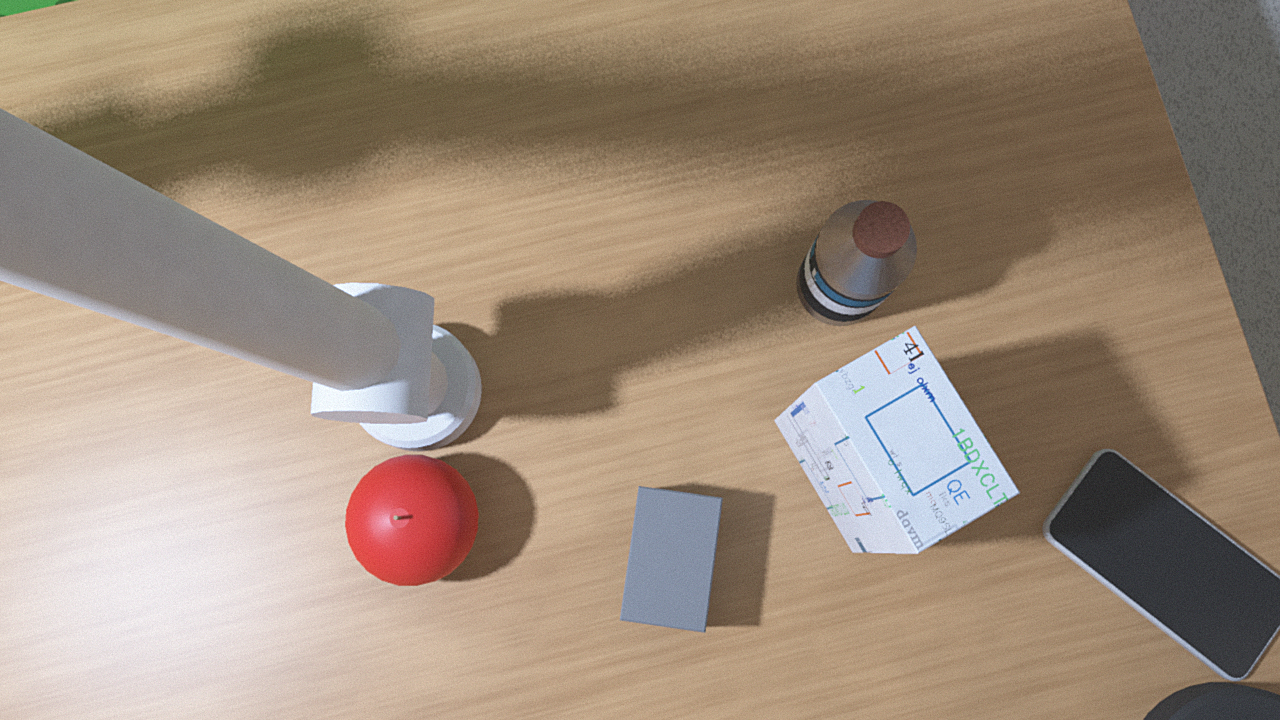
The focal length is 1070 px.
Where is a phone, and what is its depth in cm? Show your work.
Pixel: (1168, 563)
Edges: (1136, 609), (1205, 519)
Apparent span = sqrt((1205 - 1136)^2 + (609 - 519)^2) = 113 px
Real span: about 7.5 cm
Distance = focal length * real span / apparent span = 1070 * 7.5 / 113 = 71.0 cm
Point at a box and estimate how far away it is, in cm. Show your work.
Pixel: (895, 450)
Edges: (844, 367), (944, 536)
Apparent span = sqrt((944 - 844)^2 + (536 - 367)^2) = 196 px
Real span: about 9.9 cm
Distance = focal length * real span / apparent span = 1070 * 9.9 / 196 = 54.0 cm
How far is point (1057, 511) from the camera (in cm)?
70.2
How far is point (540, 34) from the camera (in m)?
0.766
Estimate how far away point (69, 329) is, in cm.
72.8
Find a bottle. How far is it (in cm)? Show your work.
Pixel: (856, 262)
Edges: (822, 227), (888, 294)
Apparent span = sqrt((888 - 822)^2 + (294 - 227)^2) = 94 px
Real span: about 5.6 cm
Distance = focal length * real span / apparent span = 1070 * 5.6 / 94 = 63.7 cm
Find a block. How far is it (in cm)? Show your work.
Pixel: (671, 559)
Edges: (662, 626), (681, 492)
Apparent span = sqrt((681 - 662)^2 + (626 - 492)^2) = 135 px
Real span: about 8.2 cm
Distance = focal length * real span / apparent span = 1070 * 8.2 / 135 = 65.0 cm
